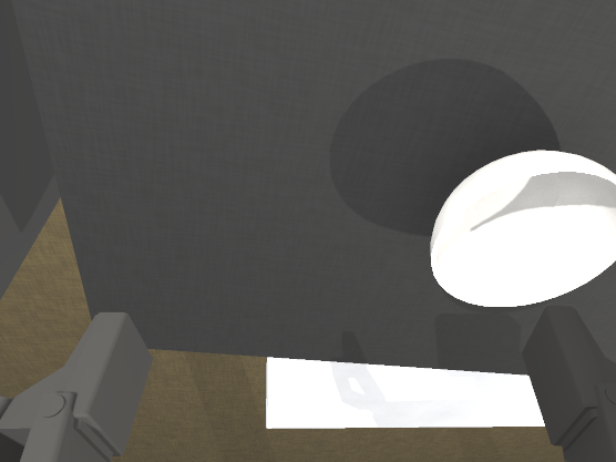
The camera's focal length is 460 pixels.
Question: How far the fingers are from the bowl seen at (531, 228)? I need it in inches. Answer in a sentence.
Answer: Distance from the claw tips to the bowl seen at (531, 228) is estimated at 8.9 inches.

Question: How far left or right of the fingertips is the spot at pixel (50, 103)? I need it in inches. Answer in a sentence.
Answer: The left-right offset of the spot at pixel (50, 103) with respect to the end effector is 5.7 inches left.

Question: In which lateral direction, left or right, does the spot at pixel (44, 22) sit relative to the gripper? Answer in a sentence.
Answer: In this image, the spot at pixel (44, 22) sits on the gripper's left.

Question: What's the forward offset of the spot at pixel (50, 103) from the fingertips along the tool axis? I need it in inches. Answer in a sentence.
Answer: The approach depth from the fingertips to the spot at pixel (50, 103) is about 5.7 inches.

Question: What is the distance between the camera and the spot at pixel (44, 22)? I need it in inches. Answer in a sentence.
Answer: The distance between the lens and the spot at pixel (44, 22) is 8.0 inches.

